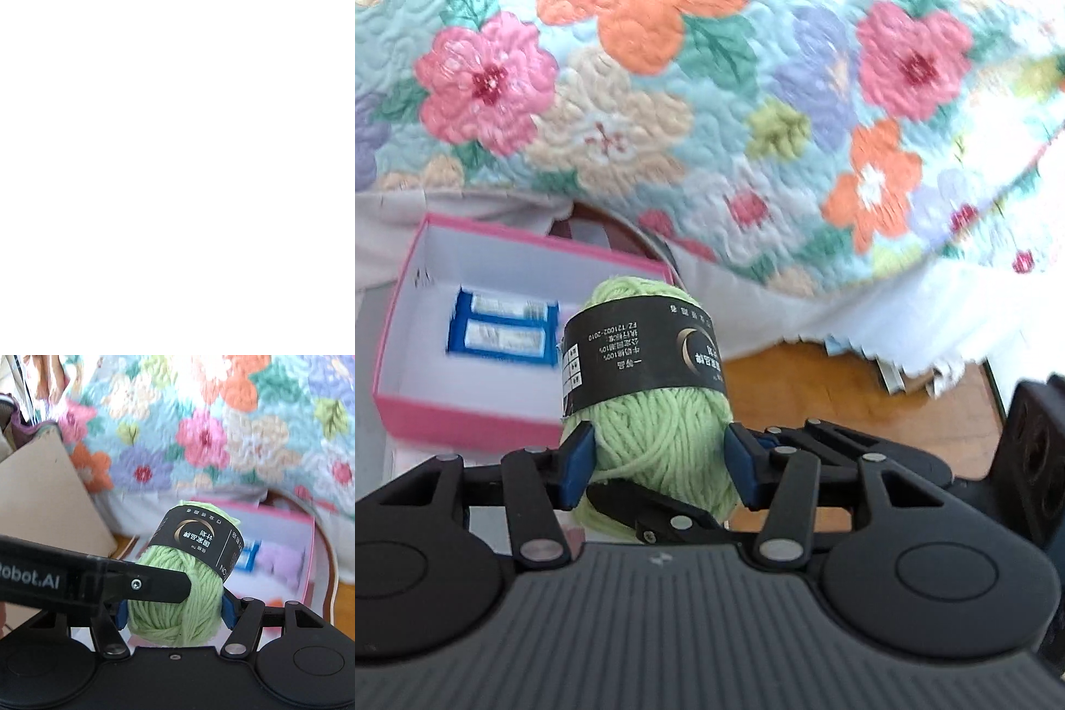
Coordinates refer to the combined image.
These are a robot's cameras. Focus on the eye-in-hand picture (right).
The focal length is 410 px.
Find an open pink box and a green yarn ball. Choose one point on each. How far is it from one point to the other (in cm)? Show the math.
Open pink box: pixel (463, 420), depth: about 29.2 cm
Green yarn ball: pixel (655, 436), depth: about 13.7 cm
Gap across the image: about 15.7 cm
Depth gap = 29.2 - 13.7 = 15.5 cm
Straight-line distance = sqrt(gap across the image^2 + depth gap^2) = sqrt(15.7^2 + 15.5^2) = 22.1 cm
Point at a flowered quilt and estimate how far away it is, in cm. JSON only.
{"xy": [600, 109], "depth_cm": 31.5}
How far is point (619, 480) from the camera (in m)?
0.13
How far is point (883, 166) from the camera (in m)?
0.41
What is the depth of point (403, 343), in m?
0.35
